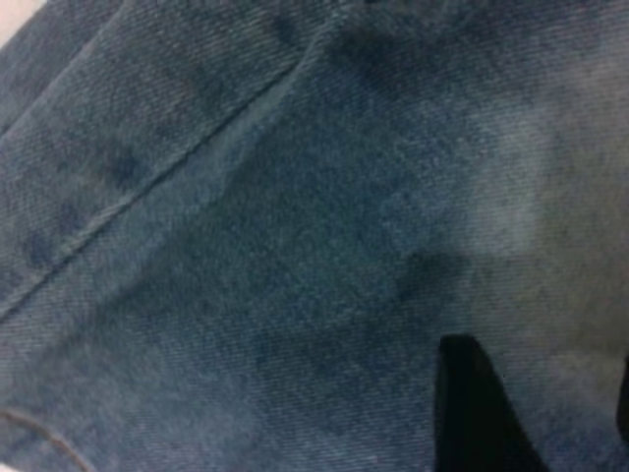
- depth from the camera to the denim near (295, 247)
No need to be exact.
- About 13 cm.
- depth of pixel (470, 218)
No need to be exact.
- About 12 cm.
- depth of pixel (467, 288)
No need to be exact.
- About 12 cm.
